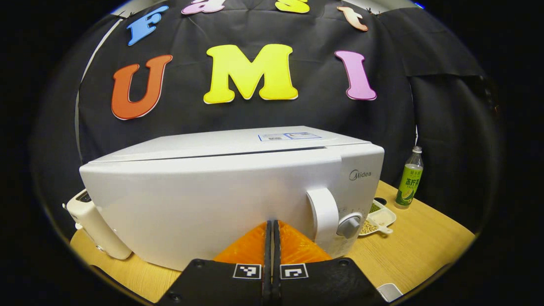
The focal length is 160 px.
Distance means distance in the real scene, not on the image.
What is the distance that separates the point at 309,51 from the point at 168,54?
0.564 meters

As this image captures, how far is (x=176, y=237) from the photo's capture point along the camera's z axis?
12.6 centimetres

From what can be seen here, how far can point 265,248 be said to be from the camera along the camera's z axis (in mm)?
91

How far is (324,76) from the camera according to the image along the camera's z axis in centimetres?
53.3

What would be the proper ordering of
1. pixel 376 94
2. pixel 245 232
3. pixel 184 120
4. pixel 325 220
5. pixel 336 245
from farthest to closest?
pixel 376 94 > pixel 184 120 > pixel 336 245 > pixel 245 232 > pixel 325 220

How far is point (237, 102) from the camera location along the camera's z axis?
51.7 centimetres

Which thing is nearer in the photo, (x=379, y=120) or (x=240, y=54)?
(x=240, y=54)

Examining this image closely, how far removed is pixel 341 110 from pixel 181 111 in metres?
0.590

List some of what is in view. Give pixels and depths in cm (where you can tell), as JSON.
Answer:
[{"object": "white microwave oven", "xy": [217, 192], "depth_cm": 11.9}, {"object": "round knob", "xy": [349, 225], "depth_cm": 14.9}, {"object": "white toaster-like appliance", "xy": [93, 224]}, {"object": "wooden table", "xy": [415, 241]}]

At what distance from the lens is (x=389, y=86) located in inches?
21.92

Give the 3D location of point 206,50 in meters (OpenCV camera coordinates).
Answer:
(-0.250, -0.435, 0.438)

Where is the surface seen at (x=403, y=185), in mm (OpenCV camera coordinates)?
(343, 97, 301)

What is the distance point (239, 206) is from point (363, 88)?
0.700m

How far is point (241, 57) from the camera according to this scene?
1.582ft

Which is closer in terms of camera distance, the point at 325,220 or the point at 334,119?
the point at 325,220

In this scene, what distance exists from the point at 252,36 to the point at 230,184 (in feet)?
2.156

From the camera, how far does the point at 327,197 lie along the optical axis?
0.409 feet

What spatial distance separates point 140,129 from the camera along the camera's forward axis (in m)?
0.415
